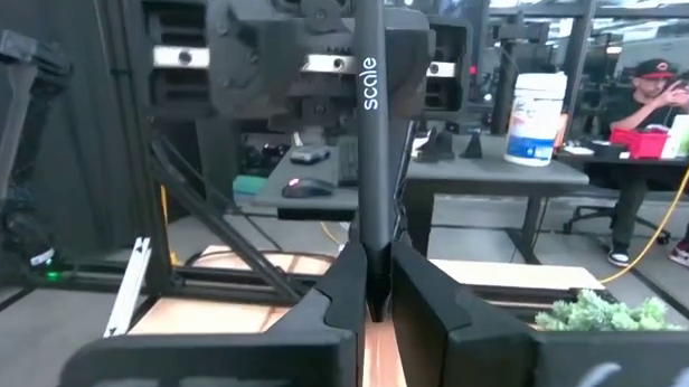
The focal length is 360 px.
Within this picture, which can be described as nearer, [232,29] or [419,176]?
[232,29]

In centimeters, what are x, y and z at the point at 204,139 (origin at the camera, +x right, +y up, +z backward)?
(-112.0, 43.3, -289.3)

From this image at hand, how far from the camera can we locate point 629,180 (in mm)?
2392

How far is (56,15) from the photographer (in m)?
1.843

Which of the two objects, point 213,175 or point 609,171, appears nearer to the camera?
point 609,171

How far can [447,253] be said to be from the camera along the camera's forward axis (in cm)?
250.8

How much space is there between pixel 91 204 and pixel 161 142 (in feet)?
6.644

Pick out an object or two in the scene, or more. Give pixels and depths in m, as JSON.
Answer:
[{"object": "black pen", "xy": [367, 148], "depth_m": 0.110}]

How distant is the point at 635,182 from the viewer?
2.365 meters

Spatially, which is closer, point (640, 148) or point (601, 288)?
point (601, 288)

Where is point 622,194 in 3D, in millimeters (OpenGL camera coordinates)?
(1914, -4, -2461)

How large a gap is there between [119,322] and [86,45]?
6.928 ft

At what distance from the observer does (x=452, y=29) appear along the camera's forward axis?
18.1 cm

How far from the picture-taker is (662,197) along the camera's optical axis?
2787 mm

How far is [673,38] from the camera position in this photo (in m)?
3.033

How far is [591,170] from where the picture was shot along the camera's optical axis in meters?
2.529

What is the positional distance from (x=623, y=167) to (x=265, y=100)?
9.504 ft

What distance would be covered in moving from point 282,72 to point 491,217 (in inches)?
125.37
